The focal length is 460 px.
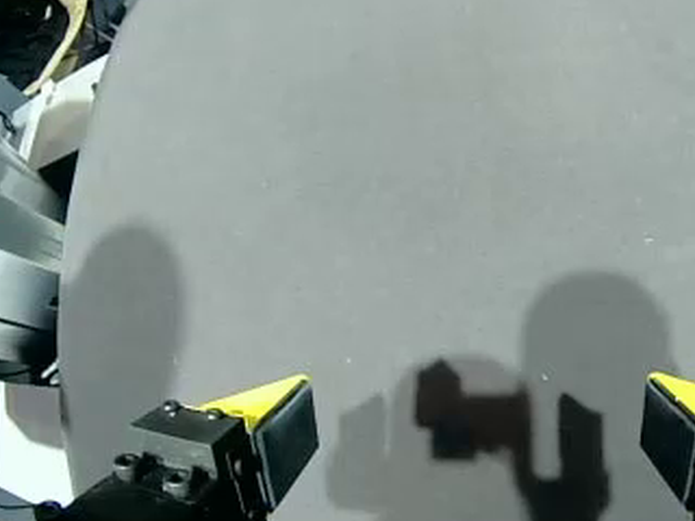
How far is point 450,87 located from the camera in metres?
0.26

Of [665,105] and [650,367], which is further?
[665,105]

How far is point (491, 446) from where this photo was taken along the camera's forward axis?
0.20 m

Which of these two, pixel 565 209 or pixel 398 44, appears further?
pixel 398 44

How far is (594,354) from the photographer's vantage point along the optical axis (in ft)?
0.64

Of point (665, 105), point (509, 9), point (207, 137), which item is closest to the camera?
point (665, 105)

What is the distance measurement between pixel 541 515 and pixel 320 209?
0.20 m

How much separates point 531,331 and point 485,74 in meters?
0.15

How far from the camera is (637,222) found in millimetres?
201

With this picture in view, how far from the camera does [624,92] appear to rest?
0.22m

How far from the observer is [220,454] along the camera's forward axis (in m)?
0.08

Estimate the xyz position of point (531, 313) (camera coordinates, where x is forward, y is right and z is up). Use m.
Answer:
(0.211, 0.088, -0.027)

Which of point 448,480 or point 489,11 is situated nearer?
point 448,480

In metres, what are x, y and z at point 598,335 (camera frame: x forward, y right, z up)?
(0.196, 0.118, -0.039)

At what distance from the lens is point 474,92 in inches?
9.87

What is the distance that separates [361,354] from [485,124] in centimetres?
14.4

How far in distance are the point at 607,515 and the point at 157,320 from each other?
283 mm

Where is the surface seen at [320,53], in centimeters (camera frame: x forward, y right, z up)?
(29.7, -2.5, 14.1)

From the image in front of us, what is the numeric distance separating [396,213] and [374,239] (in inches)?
0.72

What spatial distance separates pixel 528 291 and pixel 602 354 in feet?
0.16

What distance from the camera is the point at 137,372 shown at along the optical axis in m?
0.28

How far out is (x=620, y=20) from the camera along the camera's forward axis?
0.23m

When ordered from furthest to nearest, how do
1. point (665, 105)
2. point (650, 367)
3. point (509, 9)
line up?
point (509, 9) → point (665, 105) → point (650, 367)
